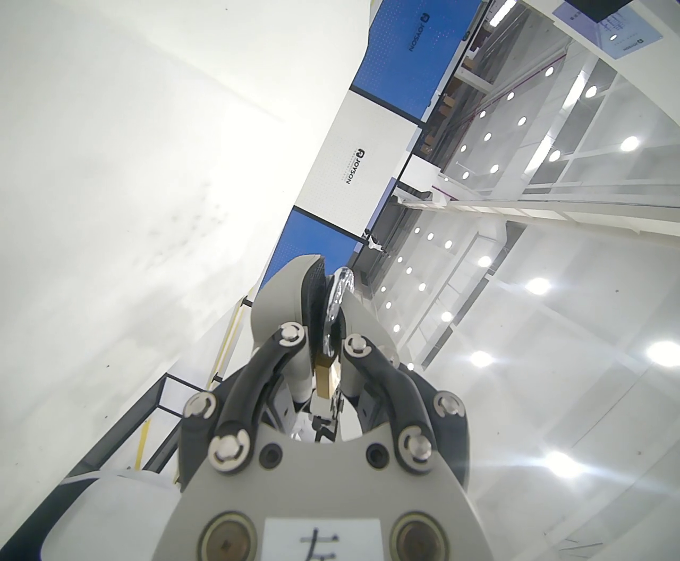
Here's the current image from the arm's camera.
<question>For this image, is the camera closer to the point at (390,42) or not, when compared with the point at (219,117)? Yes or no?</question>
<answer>No</answer>
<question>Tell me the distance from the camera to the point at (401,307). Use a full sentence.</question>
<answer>The point at (401,307) appears at a camera distance of 10.30 m.</answer>
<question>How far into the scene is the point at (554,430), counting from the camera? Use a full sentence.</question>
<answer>The distance between the lens and the point at (554,430) is 5.52 m.</answer>
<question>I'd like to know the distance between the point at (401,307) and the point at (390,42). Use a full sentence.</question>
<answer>Measured point to point, the point at (401,307) and the point at (390,42) are 8.80 m apart.</answer>
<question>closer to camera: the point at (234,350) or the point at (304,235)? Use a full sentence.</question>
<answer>Checking the point at (234,350) against the point at (304,235), the one with less depth is the point at (304,235).</answer>
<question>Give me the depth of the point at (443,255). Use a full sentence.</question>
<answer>The depth of the point at (443,255) is 9.60 m.</answer>
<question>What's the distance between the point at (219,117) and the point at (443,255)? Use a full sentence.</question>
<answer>The distance separating the point at (219,117) and the point at (443,255) is roughly 10.43 m.</answer>
